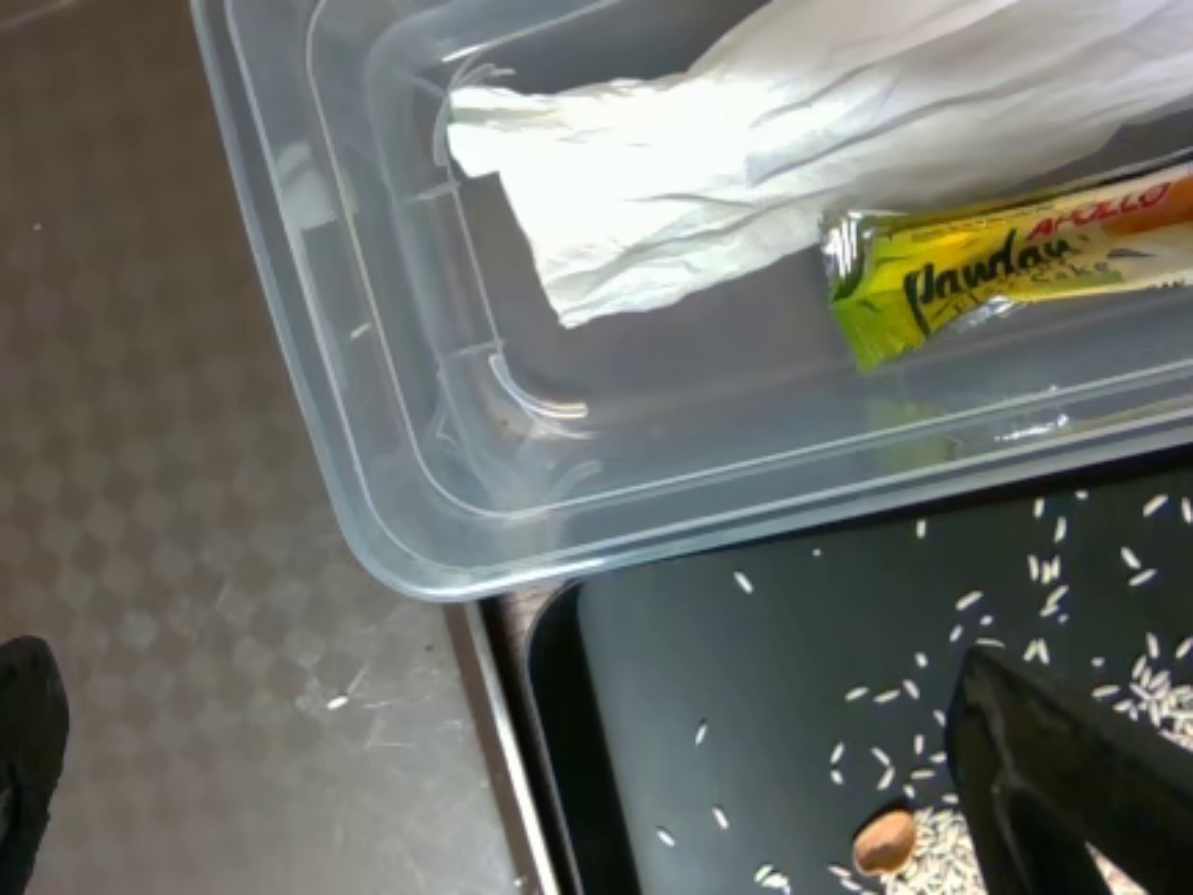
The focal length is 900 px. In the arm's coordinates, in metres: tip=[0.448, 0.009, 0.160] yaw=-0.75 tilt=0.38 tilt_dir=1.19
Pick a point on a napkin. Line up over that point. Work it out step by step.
Napkin: at (865, 67)
Where the gripper would land: (550, 565)
Offset right in the picture: about 0.069 m
Offset up in the picture: about 0.105 m
Picture right, in the arm's axes = (cos(yaw), sin(yaw)) = (cos(-0.75), sin(-0.75)) = (0.732, -0.682)
Picture up, in the arm's axes = (-sin(yaw), cos(yaw)) = (0.682, 0.732)
Move = offset right * picture right + offset up * picture up = 0.069 * (0.732, -0.682) + 0.105 * (0.682, 0.732) = (0.122, 0.030) m
Goal = tip + move = (0.448, 0.009) + (0.122, 0.030) = (0.570, 0.039) m
Distance to move = sqrt(0.122^2 + 0.030^2) = 0.126 m
Already lined up (within 0.02 m)? 0.126 >= 0.02, so no
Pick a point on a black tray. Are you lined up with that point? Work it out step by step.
Black tray: at (780, 703)
Where the gripper would land: (550, 565)
Offset right in the picture: about 0.058 m
Offset up in the picture: about -0.065 m
Picture right, in the arm's axes = (cos(yaw), sin(yaw)) = (cos(-0.75), sin(-0.75)) = (0.732, -0.682)
Picture up, in the arm's axes = (-sin(yaw), cos(yaw)) = (0.682, 0.732)
Move = offset right * picture right + offset up * picture up = 0.058 * (0.732, -0.682) + (-0.065) * (0.682, 0.732) = (-0.002, -0.087) m
Goal = tip + move = (0.448, 0.009) + (-0.002, -0.087) = (0.446, -0.078) m
Distance to move = sqrt((-0.002)^2 + (-0.087)^2) = 0.087 m
Lined up (within 0.02 m)? 0.087 >= 0.02, so no
